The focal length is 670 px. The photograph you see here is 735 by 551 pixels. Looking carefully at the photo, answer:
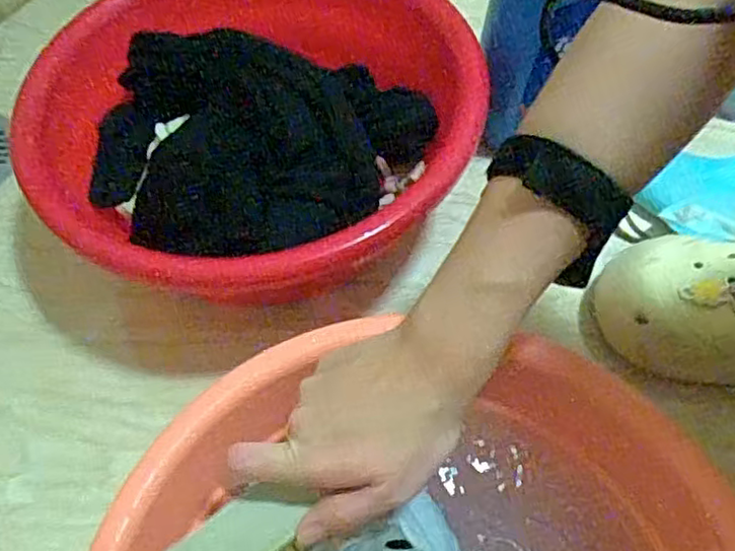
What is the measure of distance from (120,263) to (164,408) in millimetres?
134

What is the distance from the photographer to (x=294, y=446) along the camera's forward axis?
0.34 metres

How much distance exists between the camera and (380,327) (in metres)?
0.42

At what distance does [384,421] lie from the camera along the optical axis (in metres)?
0.33

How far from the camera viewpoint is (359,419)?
33.1cm

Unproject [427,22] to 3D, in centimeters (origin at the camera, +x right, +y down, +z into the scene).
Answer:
(5.0, -21.4, 56.2)

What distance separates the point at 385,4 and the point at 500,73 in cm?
11.7

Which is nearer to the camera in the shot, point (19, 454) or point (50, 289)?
point (19, 454)

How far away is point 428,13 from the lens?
561 millimetres

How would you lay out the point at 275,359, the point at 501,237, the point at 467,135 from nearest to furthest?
the point at 501,237
the point at 275,359
the point at 467,135

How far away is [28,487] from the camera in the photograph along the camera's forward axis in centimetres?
48.6

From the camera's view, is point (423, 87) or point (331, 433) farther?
point (423, 87)

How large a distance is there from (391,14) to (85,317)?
36.7 centimetres

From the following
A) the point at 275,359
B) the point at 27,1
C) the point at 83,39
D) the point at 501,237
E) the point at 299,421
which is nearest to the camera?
the point at 501,237

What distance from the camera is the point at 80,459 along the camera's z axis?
1.625 ft

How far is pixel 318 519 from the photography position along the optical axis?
1.108 feet

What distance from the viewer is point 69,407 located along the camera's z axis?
0.51 m

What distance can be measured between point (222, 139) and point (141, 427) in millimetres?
247

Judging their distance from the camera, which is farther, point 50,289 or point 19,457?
point 50,289

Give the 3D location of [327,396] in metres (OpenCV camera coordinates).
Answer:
(-0.020, 0.061, 0.343)

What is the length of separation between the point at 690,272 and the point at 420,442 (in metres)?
0.28

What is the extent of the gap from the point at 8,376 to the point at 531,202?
0.44 meters

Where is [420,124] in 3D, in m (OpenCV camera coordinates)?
(0.045, -0.129, 0.570)
